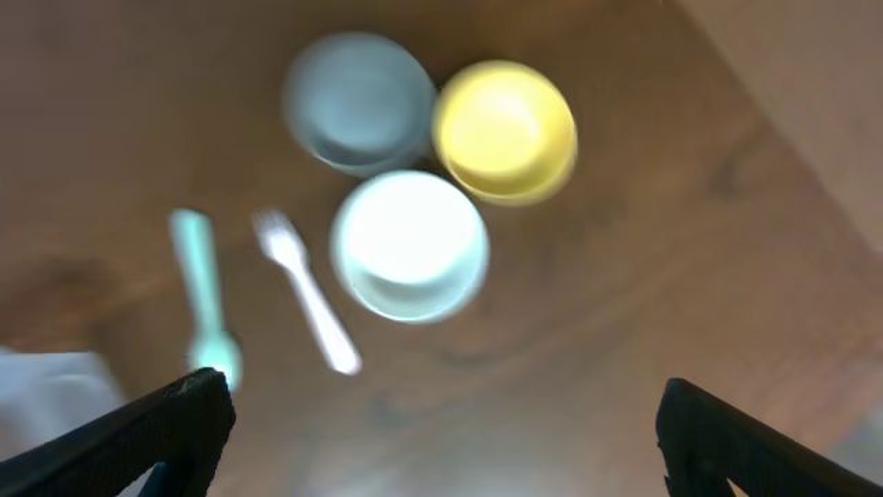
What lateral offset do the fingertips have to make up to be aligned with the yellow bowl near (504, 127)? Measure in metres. 0.060 metres to the right
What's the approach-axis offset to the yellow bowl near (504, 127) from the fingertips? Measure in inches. 14.2 inches
